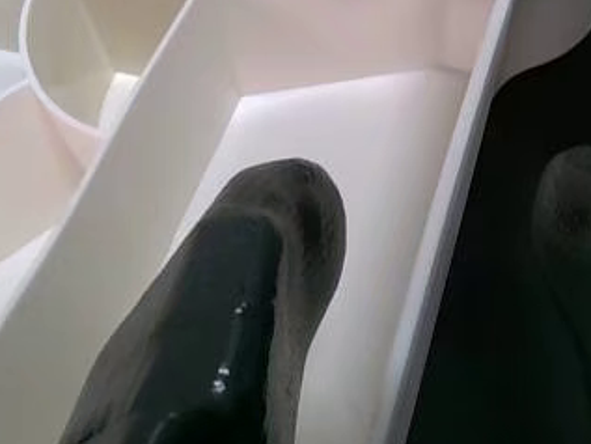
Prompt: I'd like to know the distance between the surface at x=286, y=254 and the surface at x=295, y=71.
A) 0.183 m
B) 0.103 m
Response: B) 0.103 m

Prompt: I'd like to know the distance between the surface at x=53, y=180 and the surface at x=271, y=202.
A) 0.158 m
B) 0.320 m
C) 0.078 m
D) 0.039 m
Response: C) 0.078 m

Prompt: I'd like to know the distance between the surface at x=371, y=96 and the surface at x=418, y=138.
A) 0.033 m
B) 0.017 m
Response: B) 0.017 m

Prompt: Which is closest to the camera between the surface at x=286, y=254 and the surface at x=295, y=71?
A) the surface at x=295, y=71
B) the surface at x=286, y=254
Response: B) the surface at x=286, y=254

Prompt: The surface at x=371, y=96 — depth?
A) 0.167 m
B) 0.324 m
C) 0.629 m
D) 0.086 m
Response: A) 0.167 m

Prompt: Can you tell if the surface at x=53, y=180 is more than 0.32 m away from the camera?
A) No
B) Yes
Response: A) No

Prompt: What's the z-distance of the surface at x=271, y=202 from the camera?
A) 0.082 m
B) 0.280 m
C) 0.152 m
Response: A) 0.082 m

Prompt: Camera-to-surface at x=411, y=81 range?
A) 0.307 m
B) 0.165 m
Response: B) 0.165 m

